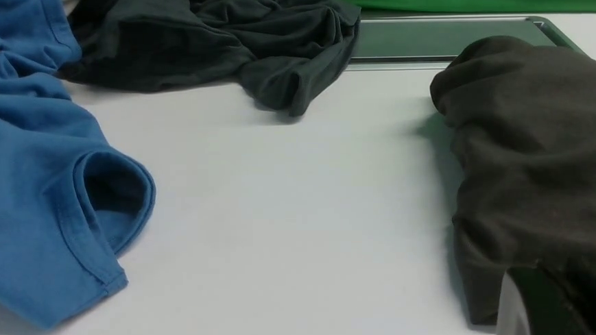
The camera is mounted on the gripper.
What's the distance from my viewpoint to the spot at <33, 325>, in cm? Somewhere near 30.9 cm.
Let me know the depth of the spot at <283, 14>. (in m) Approximately 0.521 m.
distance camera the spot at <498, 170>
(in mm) Depth: 342 mm.
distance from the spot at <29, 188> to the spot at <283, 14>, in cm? Estimated: 26.4 cm.
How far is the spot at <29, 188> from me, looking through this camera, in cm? 34.1 cm.
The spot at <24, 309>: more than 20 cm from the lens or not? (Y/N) Y
